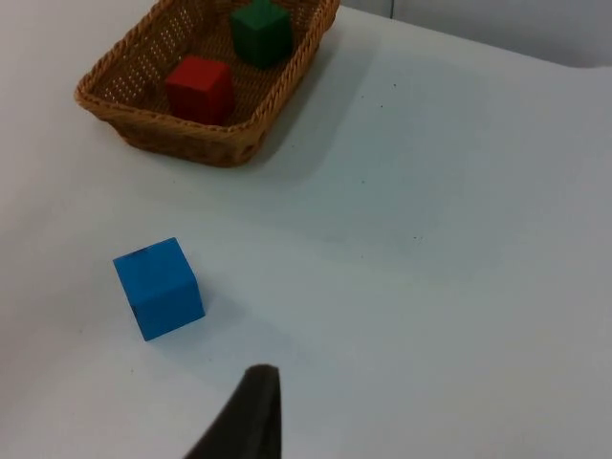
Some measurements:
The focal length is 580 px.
Q1. Hey, the place where the blue cube at (x=156, y=274) is: how would the red cube at (x=198, y=86) have to move to get there, in the camera's left/right, up/down and forward/back? In cm, please. Round it. Count right and up and forward as positive.
A1. -1, -18, -13

Q2. Would getting the blue cube at (x=156, y=274) to the green cube at (x=262, y=35) involve moving it closer to the camera or farther from the camera?
A2. farther

Q3. If the blue cube at (x=156, y=274) were picked up and set down at the green cube at (x=262, y=35), which way would it have moved across the image: left or right?
A3. right

Q4. To put the green cube at (x=262, y=35) where the basket at (x=121, y=90) is, should it go right or left in the photo?
A4. left

Q5. Is the blue cube at (x=156, y=274) narrow enough to fit in a gripper that opens to 9 centimeters?
A5. yes

Q6. In the image, to move the blue cube at (x=156, y=274) to the green cube at (x=262, y=35), is the direction down or up?
A6. up

Q7. In this photo, which way must the blue cube at (x=156, y=274) travel vertically to reach the basket at (x=121, y=90): up or down?
A7. up

